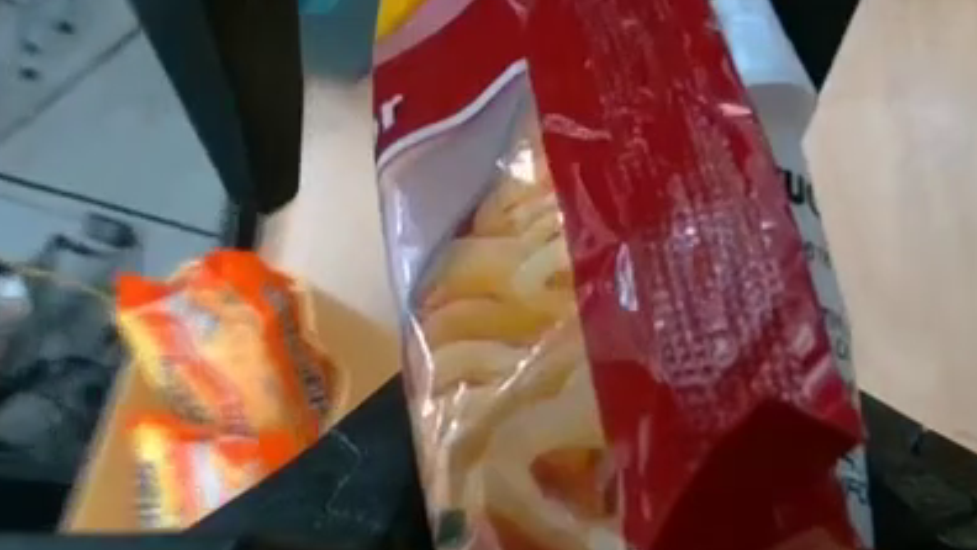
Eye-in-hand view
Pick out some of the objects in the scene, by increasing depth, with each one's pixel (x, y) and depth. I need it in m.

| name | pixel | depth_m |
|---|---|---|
| orange snack packet | [228, 339] | 0.349 |
| orange snack packet | [183, 472] | 0.351 |

